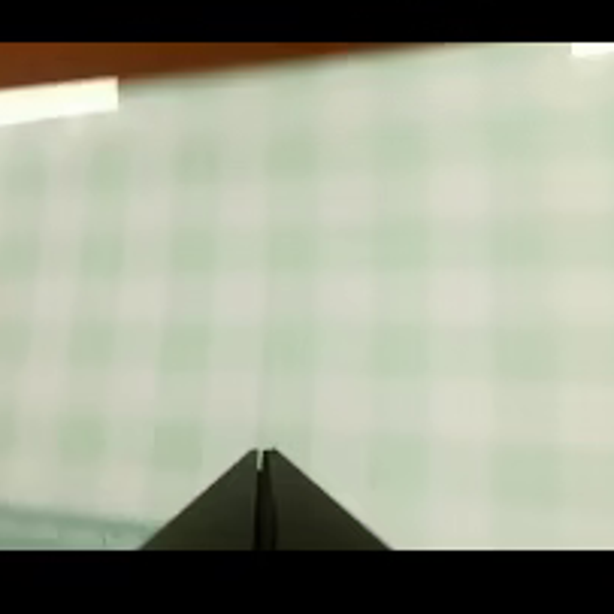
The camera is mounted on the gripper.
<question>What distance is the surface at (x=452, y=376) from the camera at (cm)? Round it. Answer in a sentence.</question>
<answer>The distance between the camera and the surface at (x=452, y=376) comes out to 49 centimetres.</answer>
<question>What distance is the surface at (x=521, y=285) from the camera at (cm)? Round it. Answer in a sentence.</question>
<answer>The distance between the camera and the surface at (x=521, y=285) comes out to 49 centimetres.</answer>
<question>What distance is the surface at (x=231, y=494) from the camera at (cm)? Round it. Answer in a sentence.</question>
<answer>The distance between the camera and the surface at (x=231, y=494) comes out to 16 centimetres.</answer>
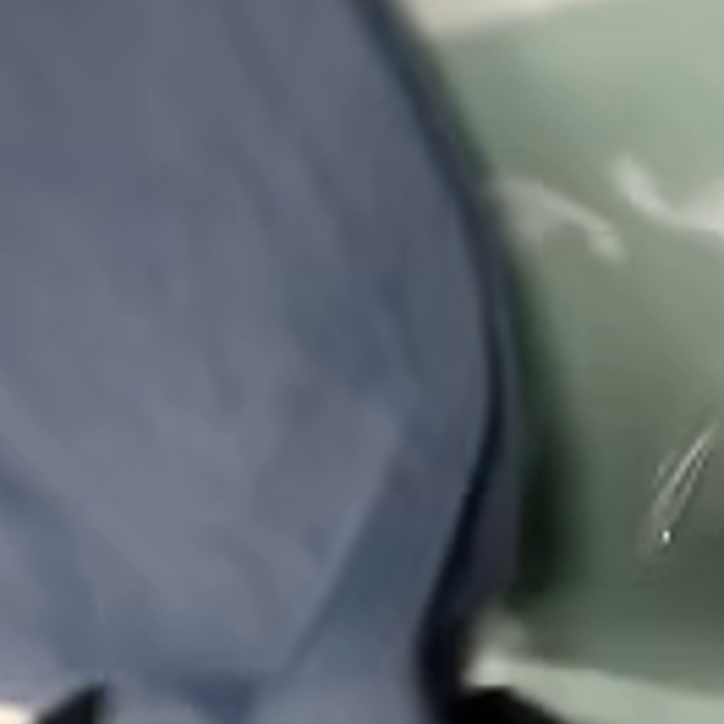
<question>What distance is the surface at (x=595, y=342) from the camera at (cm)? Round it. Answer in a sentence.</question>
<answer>The distance between the camera and the surface at (x=595, y=342) comes out to 14 centimetres.</answer>
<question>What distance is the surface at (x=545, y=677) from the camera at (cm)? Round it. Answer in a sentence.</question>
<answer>The distance between the camera and the surface at (x=545, y=677) comes out to 18 centimetres.</answer>
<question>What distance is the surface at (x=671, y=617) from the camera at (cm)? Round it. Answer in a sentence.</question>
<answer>The distance between the camera and the surface at (x=671, y=617) comes out to 16 centimetres.</answer>
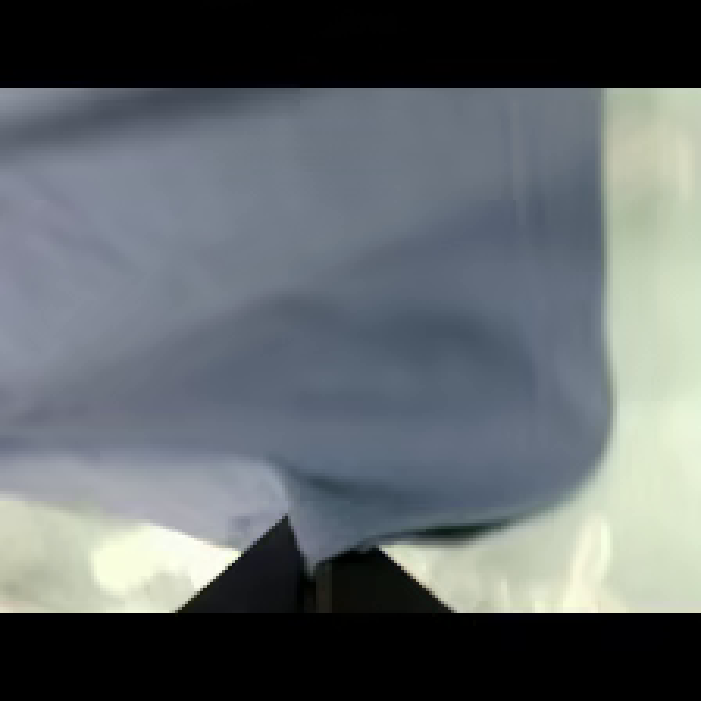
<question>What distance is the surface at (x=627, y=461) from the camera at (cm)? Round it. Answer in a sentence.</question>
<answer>The distance between the camera and the surface at (x=627, y=461) comes out to 21 centimetres.</answer>
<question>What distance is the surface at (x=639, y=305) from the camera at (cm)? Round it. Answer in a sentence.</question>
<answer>The distance between the camera and the surface at (x=639, y=305) comes out to 18 centimetres.</answer>
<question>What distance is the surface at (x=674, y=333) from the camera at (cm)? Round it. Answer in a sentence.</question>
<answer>The distance between the camera and the surface at (x=674, y=333) comes out to 18 centimetres.</answer>
